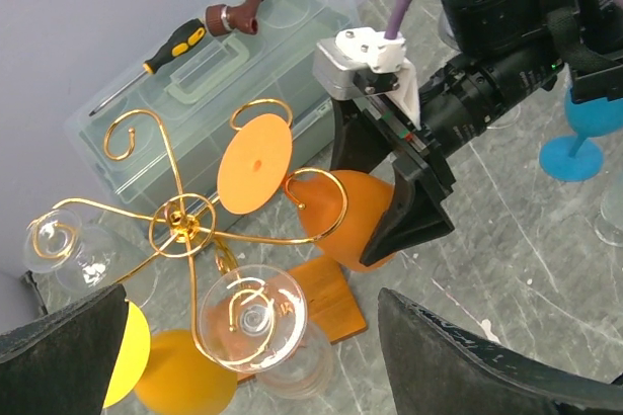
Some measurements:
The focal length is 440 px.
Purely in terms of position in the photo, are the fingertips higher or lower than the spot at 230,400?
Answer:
The fingertips are higher in the photo.
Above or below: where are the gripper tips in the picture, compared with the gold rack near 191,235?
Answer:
In the picture, the gripper tips are below the gold rack near 191,235.
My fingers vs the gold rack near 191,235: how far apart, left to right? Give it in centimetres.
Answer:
Roughly 5.4 cm to the left.
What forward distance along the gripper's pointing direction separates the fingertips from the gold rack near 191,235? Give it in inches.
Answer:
5.6 in ahead.
